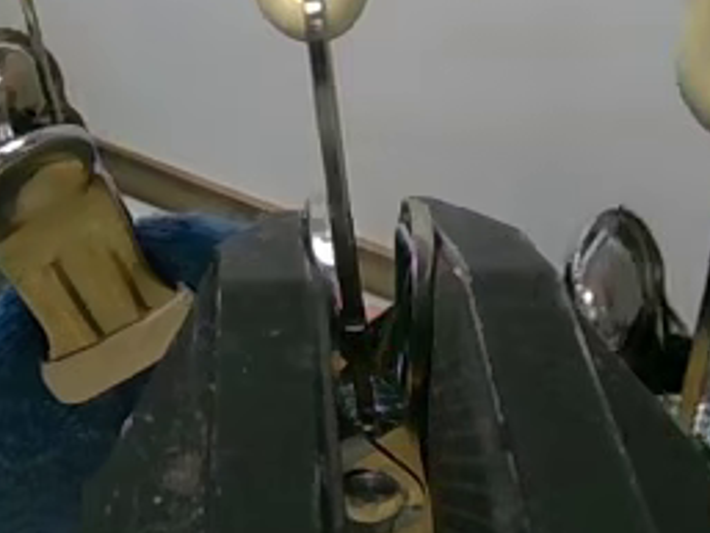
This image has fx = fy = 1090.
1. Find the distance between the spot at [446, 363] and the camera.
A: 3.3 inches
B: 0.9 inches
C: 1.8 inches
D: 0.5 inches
A
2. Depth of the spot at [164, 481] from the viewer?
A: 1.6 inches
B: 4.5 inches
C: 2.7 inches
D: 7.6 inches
C
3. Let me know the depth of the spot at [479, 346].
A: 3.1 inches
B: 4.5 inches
A
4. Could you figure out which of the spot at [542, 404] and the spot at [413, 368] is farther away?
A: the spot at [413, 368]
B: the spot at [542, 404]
A
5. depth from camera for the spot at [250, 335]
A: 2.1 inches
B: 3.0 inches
B
